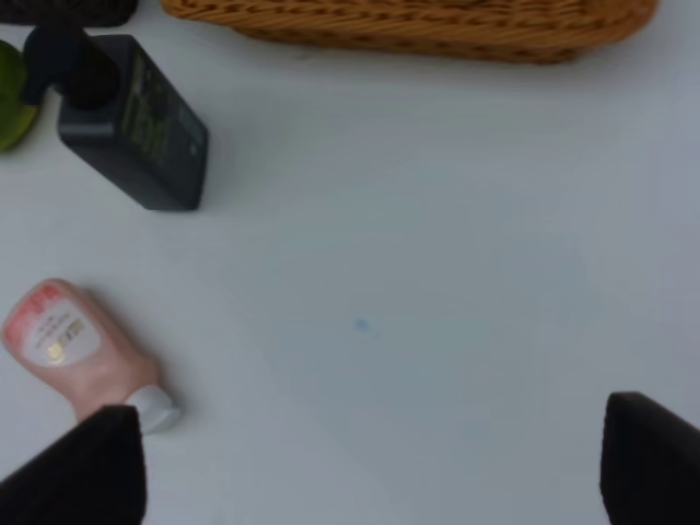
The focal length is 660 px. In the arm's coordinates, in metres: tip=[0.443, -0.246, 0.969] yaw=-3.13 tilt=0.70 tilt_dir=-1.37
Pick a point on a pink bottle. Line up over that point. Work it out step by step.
Pink bottle: pixel (71, 350)
Where the gripper would land: (432, 453)
Error right in the image ≈ -0.200 m
Error up in the image ≈ 0.059 m
Image right, in the arm's axes = (cos(yaw), sin(yaw)) = (cos(-3.13), sin(-3.13)) = (-1.000, -0.012)
Image up, in the arm's axes = (-sin(yaw), cos(yaw)) = (0.012, -1.000)
Move = error right * image right + error up * image up = -0.200 * (-1.000, -0.012) + 0.059 * (0.012, -1.000) = (0.201, -0.057) m
Goal = tip + move = (0.443, -0.246) + (0.201, -0.057) = (0.644, -0.303) m
Length of the move = sqrt(0.201^2 + (-0.057)^2) = 0.209 m
Lined up to begin with (within 0.02 m)? 0.209 >= 0.02, so no
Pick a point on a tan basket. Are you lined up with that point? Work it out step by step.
Tan basket: pixel (438, 26)
Where the gripper would land: (432, 453)
Error right in the image ≈ 0.016 m
Error up in the image ≈ 0.232 m
Image right, in the arm's axes = (cos(yaw), sin(yaw)) = (cos(-3.13), sin(-3.13)) = (-1.000, -0.012)
Image up, in the arm's axes = (-sin(yaw), cos(yaw)) = (0.012, -1.000)
Move = error right * image right + error up * image up = 0.016 * (-1.000, -0.012) + 0.232 * (0.012, -1.000) = (-0.013, -0.232) m
Goal = tip + move = (0.443, -0.246) + (-0.013, -0.232) = (0.430, -0.478) m
Length of the move = sqrt((-0.013)^2 + (-0.232)^2) = 0.232 m
Lined up (within 0.02 m)? 0.232 >= 0.02, so no
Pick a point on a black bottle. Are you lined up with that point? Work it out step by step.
Black bottle: pixel (137, 125)
Where the gripper would land: (432, 453)
Error right in the image ≈ -0.145 m
Error up in the image ≈ 0.169 m
Image right, in the arm's axes = (cos(yaw), sin(yaw)) = (cos(-3.13), sin(-3.13)) = (-1.000, -0.012)
Image up, in the arm's axes = (-sin(yaw), cos(yaw)) = (0.012, -1.000)
Move = error right * image right + error up * image up = -0.145 * (-1.000, -0.012) + 0.169 * (0.012, -1.000) = (0.147, -0.167) m
Goal = tip + move = (0.443, -0.246) + (0.147, -0.167) = (0.590, -0.413) m
Length of the move = sqrt(0.147^2 + (-0.167)^2) = 0.222 m
Lined up (within 0.02 m)? 0.222 >= 0.02, so no
